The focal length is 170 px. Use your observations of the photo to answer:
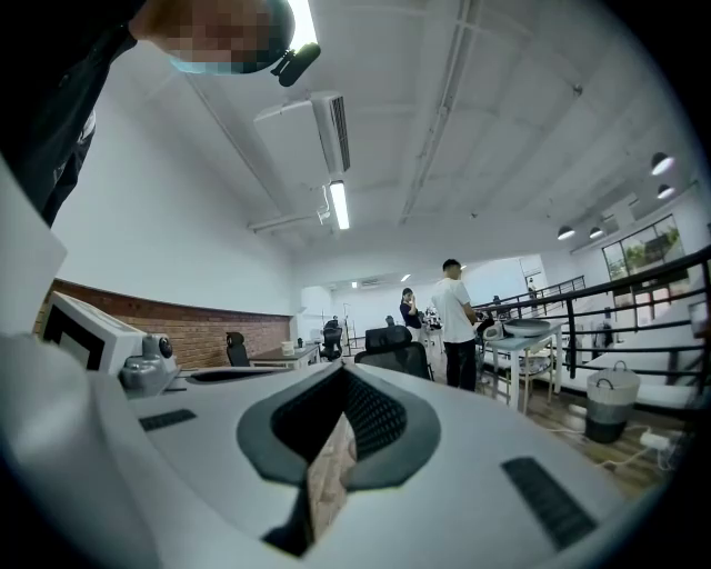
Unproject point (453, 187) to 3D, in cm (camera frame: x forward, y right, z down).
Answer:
(295.4, 228.5, -206.8)

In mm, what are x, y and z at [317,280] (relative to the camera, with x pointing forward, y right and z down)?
(3873, -716, -61)

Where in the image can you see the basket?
(609, 406)

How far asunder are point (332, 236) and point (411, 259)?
2012mm

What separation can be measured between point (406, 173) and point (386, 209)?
1.029 metres

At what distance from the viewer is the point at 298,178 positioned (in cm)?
163.0

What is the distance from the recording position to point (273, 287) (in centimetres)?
293.2

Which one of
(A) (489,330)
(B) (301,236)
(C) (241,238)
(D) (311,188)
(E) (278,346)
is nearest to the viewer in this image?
(A) (489,330)

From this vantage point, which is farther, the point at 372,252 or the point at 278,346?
the point at 372,252

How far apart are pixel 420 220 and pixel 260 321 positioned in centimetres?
424.2

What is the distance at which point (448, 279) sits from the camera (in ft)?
5.339

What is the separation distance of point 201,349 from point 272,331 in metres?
1.569

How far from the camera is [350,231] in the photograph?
13.238 feet

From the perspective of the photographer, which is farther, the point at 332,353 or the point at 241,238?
the point at 332,353

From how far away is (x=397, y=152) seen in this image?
80.84 inches

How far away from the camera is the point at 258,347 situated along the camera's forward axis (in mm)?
2326

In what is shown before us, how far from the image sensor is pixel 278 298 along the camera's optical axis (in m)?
3.036

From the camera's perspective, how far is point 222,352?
5.220 feet
